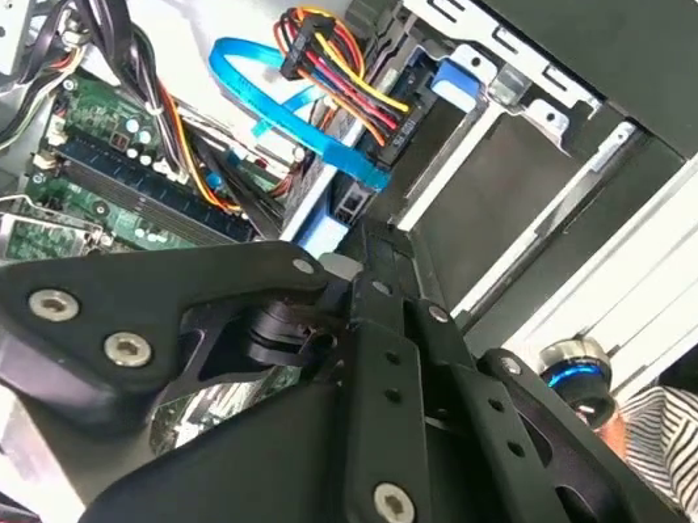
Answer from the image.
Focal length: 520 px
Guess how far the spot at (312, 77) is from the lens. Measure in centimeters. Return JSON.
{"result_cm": 19.4}
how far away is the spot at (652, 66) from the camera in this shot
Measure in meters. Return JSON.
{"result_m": 0.171}
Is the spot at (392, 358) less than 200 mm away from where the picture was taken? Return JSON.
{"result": true}
